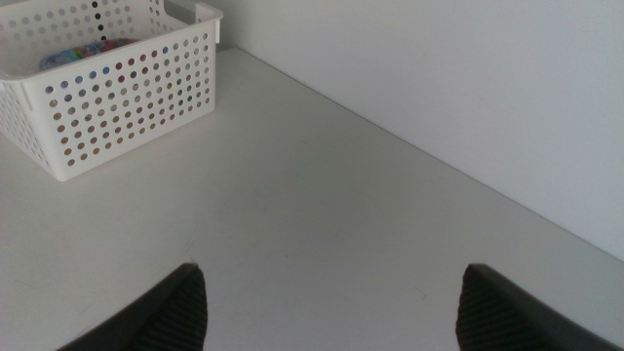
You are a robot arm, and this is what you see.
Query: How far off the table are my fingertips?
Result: The drop is 26.1 cm.
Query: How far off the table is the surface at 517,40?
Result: Its height is 19.4 cm.
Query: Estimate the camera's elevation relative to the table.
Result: It's 36.0 cm up.
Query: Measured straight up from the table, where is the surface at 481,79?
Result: Its height is 13.8 cm.
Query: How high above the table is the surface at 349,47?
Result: Its height is 10.7 cm.
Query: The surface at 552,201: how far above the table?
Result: It's 2.6 cm up.
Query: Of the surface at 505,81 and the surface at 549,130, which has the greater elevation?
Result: It's the surface at 505,81.
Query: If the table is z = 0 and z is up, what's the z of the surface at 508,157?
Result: Its height is 5.6 cm.
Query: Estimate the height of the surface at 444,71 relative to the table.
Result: It's 12.9 cm up.
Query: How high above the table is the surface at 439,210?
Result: Its height is 0.0 cm.
